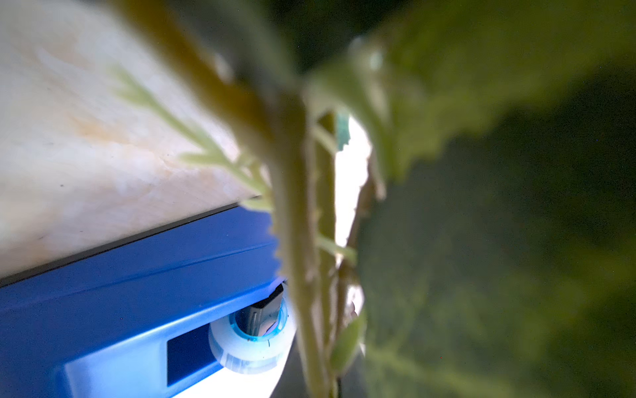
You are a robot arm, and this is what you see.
Prompt: Tell me if point 265,359 is beyond 30 cm from the camera. Return a boolean.
Response: false

Prompt: Can you measure point 181,127 to point 265,359, in cm? Roughly is fine.
Response: 13 cm

Prompt: How far away does point 162,99 sit from the point where this was shot, in cm? Roughly is fine.
Response: 10 cm

Prompt: Is the camera more than 16 cm away from point 123,66? Return a boolean.
Response: false

Prompt: Point 196,296 is how far from the camera, in cm? Roughly is fine.
Response: 11 cm

